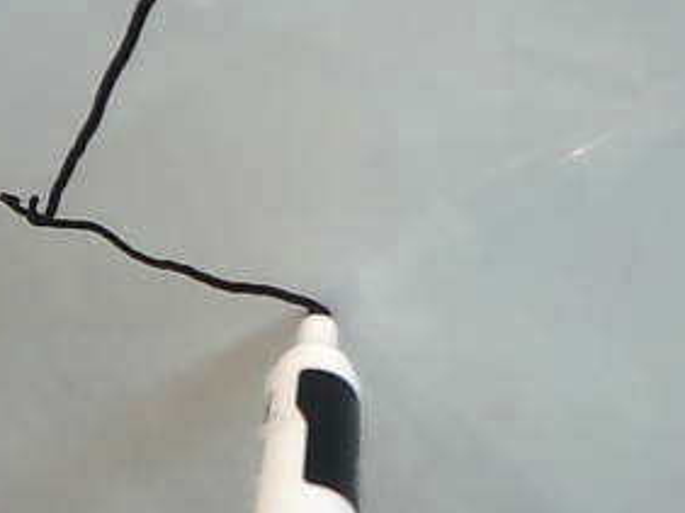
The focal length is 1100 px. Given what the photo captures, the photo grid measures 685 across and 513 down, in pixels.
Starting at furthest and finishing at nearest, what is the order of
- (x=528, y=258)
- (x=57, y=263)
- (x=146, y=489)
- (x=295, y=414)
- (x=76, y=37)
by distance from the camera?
(x=146, y=489) > (x=57, y=263) > (x=76, y=37) > (x=528, y=258) > (x=295, y=414)

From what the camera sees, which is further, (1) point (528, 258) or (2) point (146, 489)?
(2) point (146, 489)

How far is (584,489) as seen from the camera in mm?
183

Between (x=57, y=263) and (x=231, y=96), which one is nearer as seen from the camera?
(x=231, y=96)

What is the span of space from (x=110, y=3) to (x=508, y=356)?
86 mm

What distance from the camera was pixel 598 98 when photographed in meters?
0.150

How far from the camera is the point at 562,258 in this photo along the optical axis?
0.165 m

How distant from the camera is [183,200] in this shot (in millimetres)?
196

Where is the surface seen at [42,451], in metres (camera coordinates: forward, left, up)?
(0.254, 0.069, -0.045)

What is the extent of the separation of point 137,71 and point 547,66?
0.072 meters

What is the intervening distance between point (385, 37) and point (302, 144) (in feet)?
0.081

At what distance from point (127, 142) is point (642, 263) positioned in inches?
3.60

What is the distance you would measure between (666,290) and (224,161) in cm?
7.5

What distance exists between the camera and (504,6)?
15.1 cm

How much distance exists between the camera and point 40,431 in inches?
9.86

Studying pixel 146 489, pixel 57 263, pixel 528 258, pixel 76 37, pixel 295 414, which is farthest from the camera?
pixel 146 489

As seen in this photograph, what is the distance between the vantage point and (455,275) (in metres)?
0.175

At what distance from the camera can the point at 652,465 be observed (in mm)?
174

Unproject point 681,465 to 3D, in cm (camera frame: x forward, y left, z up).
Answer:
(17.2, -5.3, -3.3)

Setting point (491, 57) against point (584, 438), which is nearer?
point (491, 57)

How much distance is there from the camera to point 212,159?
0.188 metres

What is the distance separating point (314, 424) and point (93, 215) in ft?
0.283

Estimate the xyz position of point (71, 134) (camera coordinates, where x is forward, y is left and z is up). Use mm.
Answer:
(201, 49, 22)
